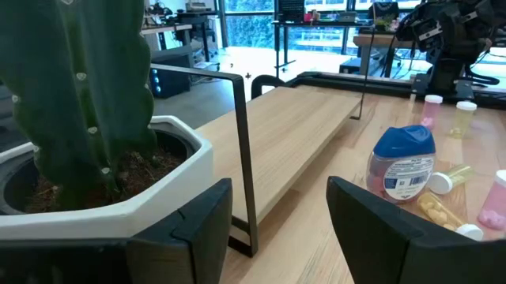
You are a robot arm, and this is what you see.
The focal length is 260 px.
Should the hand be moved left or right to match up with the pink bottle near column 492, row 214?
right

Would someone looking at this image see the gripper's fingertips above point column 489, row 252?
yes

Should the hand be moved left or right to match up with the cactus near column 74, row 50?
left

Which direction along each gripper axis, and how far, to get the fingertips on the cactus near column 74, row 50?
0.089 m to the left, then 0.056 m up, then 0.022 m forward

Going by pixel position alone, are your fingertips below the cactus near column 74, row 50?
yes

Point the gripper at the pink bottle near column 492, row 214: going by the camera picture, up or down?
down

